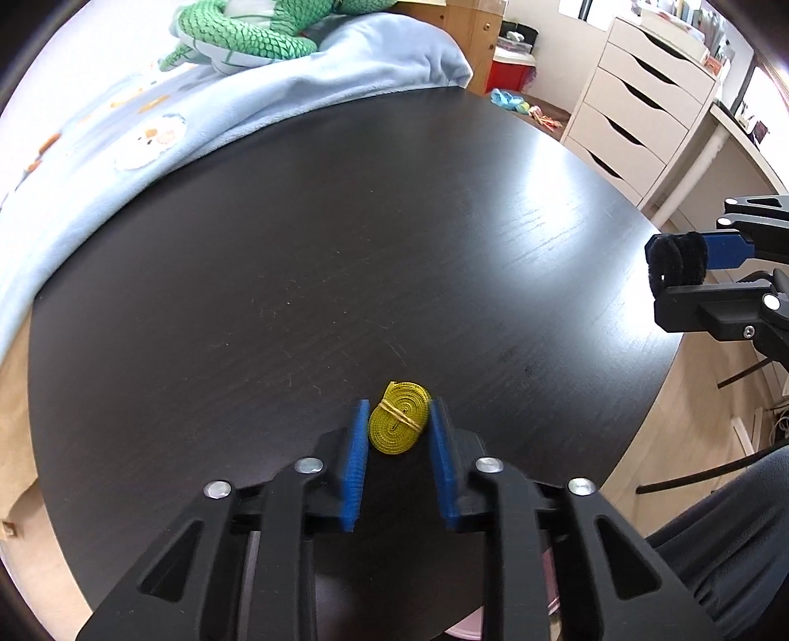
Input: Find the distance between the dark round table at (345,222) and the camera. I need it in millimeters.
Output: Depth: 173mm.
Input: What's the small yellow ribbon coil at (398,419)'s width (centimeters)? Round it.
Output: Approximately 2cm.
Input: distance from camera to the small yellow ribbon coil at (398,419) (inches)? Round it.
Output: That's 4in.
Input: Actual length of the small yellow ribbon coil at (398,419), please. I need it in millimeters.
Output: Best guess, 31mm.
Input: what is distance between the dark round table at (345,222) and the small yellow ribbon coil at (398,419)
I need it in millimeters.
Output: Estimated: 121mm.
